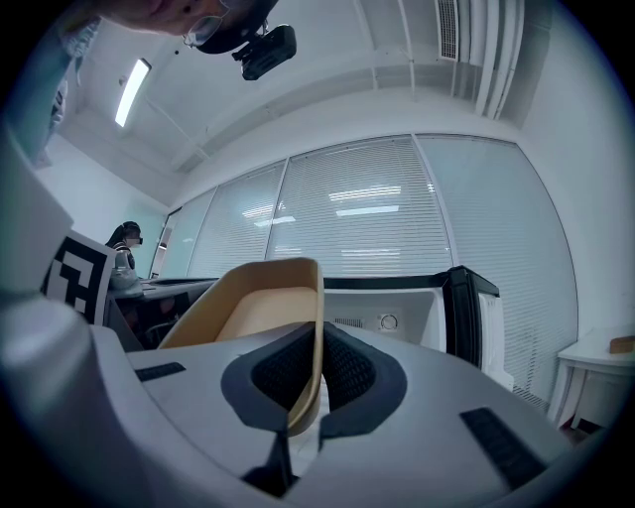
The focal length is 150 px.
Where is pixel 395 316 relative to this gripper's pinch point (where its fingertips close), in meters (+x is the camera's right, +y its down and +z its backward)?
(0.227, 0.133, -0.269)

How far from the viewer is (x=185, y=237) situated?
164.1 centimetres

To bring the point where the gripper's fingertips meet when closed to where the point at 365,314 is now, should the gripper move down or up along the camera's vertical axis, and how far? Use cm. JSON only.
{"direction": "down", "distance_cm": 13.4}

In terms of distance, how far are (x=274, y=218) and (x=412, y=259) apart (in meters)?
0.949

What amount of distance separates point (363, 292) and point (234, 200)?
1604 millimetres

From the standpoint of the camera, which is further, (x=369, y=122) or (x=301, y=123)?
(x=301, y=123)

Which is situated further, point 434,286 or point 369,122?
point 369,122

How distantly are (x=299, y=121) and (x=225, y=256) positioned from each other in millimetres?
1803

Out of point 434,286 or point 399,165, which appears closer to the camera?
point 434,286

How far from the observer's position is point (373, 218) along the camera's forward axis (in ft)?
2.691

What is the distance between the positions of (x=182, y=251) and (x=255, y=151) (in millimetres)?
1603

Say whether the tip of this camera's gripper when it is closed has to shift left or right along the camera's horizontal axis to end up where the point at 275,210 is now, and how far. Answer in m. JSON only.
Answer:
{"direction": "left", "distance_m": 0.318}

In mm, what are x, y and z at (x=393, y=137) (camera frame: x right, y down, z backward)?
(611, -904, -962)

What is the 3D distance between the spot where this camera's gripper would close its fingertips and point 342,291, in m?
0.160

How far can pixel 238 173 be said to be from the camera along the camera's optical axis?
1.587 meters

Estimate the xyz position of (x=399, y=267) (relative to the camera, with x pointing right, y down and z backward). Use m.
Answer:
(0.405, 0.085, -0.685)

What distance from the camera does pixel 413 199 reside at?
0.764 metres

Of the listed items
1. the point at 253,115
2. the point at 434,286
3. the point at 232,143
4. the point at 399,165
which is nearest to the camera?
the point at 434,286

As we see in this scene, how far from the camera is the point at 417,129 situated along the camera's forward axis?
2.956ft

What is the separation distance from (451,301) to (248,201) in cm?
150.4

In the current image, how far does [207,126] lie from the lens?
5.716 feet

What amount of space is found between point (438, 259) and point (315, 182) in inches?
37.45

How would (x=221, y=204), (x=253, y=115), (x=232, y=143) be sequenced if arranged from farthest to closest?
1. (x=232, y=143)
2. (x=253, y=115)
3. (x=221, y=204)

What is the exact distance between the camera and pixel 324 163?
3.674ft

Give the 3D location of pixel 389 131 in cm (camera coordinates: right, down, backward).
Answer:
(60.3, -99.1, -98.9)

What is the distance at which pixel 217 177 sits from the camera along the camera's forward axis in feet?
5.978

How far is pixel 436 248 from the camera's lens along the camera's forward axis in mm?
641
